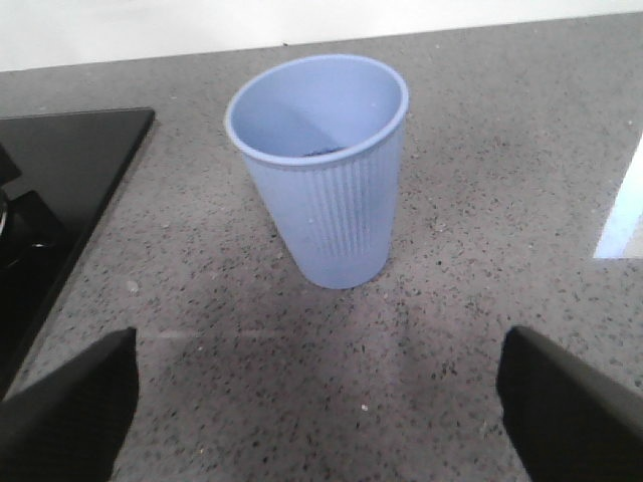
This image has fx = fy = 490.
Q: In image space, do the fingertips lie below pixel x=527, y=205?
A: yes
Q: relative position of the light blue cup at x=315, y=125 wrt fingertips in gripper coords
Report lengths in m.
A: 0.003 m left, 0.031 m up and 0.170 m forward
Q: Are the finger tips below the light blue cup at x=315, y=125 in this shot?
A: yes
